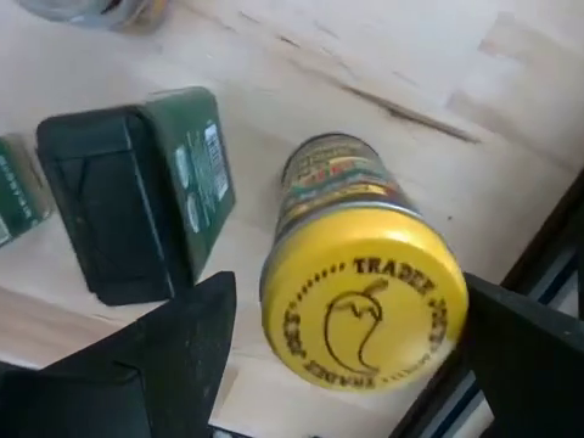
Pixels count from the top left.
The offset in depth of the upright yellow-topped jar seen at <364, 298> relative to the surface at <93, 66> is -3 inches.
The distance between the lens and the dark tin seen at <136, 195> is 4 inches.
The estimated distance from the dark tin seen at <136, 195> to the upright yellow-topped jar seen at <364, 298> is 3 inches.
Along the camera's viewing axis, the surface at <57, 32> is 7 inches out.
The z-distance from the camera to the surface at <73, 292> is 9 inches.
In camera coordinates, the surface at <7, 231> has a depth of 7 inches.
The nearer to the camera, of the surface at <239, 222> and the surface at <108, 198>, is the surface at <108, 198>.
